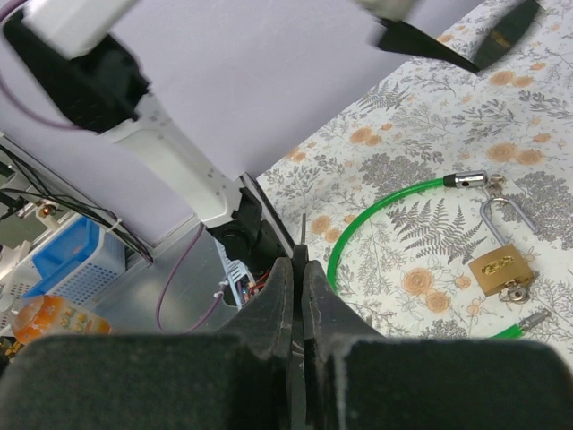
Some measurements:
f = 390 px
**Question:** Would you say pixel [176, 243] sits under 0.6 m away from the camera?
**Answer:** No.

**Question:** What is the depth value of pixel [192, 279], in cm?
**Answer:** 77.2 cm.

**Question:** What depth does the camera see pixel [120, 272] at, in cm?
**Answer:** 92.5 cm.

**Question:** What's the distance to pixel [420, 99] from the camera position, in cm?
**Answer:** 73.8 cm.

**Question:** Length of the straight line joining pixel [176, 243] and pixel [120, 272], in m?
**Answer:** 0.163 m.

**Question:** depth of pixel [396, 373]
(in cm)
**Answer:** 3.2 cm.

